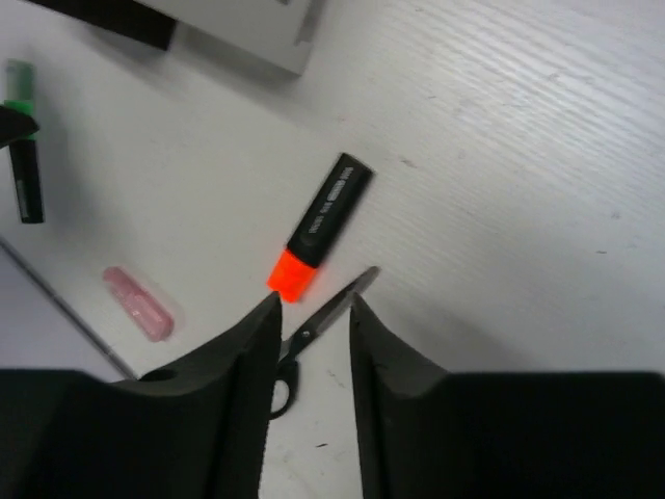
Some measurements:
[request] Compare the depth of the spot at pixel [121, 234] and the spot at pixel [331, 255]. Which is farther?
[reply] the spot at pixel [121, 234]
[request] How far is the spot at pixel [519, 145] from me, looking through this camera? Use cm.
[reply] approximately 21.3cm
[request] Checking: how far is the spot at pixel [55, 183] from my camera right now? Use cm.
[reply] approximately 39.6cm
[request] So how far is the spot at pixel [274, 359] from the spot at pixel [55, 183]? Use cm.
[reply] approximately 38.2cm
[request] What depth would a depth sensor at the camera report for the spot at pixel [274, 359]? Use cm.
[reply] approximately 13.1cm
